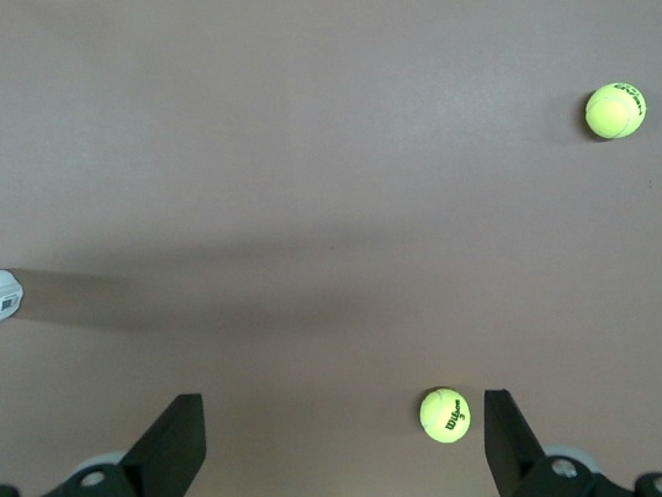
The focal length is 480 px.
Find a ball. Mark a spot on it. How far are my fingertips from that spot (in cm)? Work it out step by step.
Where the fingertips would meet: pixel (345, 398), depth ≈ 16.4 cm
Ball: pixel (615, 109), depth ≈ 56.4 cm
Ahead = object depth − fingertip depth = 56.4 − 16.4 = 40.0 cm
Right of the fingertips ≈ 29.5 cm
Down from the fingertips ≈ -19.8 cm
Distance = √(ahead² + right² + down²) = √(40.0² + 29.5² + (-19.8)²) = 53.5 cm
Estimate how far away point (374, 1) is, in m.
0.612
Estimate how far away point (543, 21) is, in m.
0.606
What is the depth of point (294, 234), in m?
0.658
